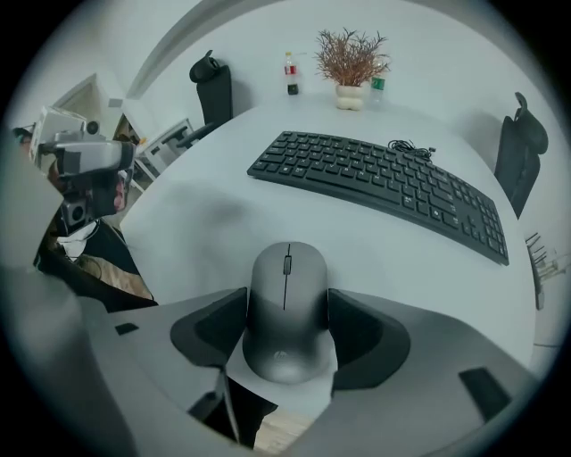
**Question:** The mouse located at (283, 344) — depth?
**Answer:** 2.7 inches

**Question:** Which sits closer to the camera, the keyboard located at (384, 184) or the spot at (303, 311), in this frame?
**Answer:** the spot at (303, 311)

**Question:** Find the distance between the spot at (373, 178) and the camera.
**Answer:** 5.4 inches

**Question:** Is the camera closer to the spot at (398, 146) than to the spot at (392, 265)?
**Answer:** no

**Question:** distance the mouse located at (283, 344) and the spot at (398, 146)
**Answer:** 12.3 inches

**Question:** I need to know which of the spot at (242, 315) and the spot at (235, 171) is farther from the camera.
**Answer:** the spot at (235, 171)

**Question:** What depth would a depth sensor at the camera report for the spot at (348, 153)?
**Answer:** 6.5 inches

